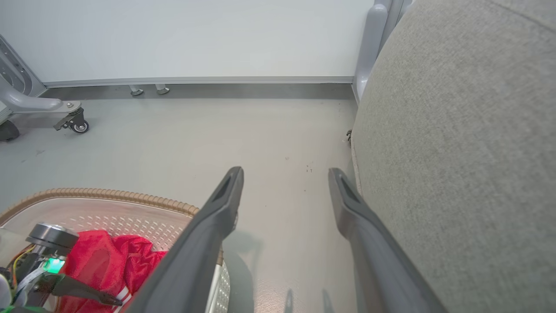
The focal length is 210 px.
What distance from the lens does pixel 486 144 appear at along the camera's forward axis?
0.326ft

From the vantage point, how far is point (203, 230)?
72 millimetres

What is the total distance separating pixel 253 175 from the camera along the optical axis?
17.49 inches

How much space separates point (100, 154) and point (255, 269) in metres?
0.479

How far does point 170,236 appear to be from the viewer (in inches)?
11.55

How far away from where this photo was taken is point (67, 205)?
0.872ft

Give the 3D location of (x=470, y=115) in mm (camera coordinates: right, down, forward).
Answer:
(105, -22, 112)

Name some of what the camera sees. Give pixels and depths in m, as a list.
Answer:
- large grey fabric-upholstered seat (456, 152): 0.114 m

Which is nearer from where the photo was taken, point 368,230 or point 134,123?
point 368,230

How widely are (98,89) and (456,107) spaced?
3.133ft

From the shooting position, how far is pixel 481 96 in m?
0.109

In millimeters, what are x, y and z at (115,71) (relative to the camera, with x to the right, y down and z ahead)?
(-449, -238, 579)

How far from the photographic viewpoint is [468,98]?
11.6 centimetres

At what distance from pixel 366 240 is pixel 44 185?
0.680 metres

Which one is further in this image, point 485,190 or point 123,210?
point 123,210

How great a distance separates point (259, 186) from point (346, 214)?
13.77 inches

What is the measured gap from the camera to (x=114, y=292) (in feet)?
0.822

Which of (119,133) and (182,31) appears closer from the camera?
(182,31)
